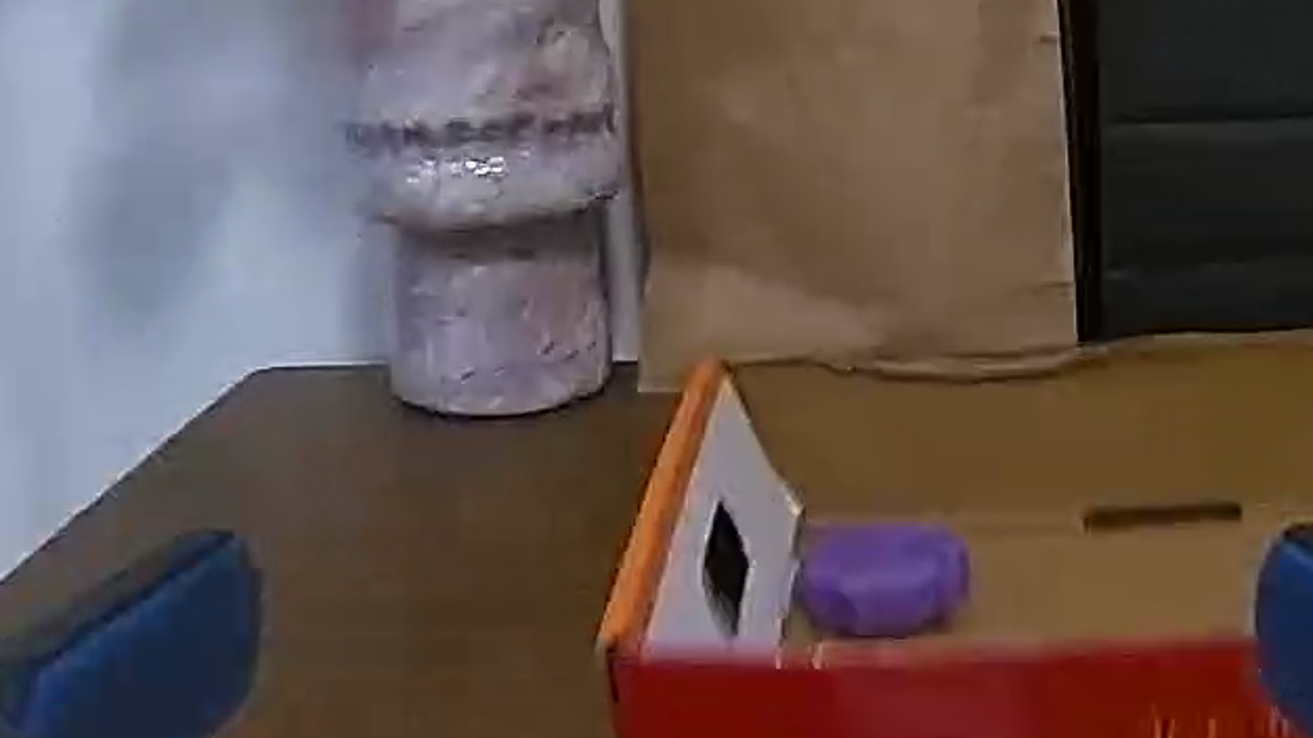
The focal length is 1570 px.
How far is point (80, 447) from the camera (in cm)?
86.9
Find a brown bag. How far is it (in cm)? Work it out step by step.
Position in the image: (835, 1)
Endpoints: (624, 25), (1056, 1)
Size in pixels = sqrt((1056 - 624)^2 + (25 - 1)^2) = 433 px
Physical size: about 20.9 cm
Depth = focal length * physical size / size in pixels = 1570 * 20.9 / 433 = 75.8 cm
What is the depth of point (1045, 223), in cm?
71.1
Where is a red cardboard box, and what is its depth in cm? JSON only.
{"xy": [1091, 720], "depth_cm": 32.8}
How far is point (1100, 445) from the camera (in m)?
0.553
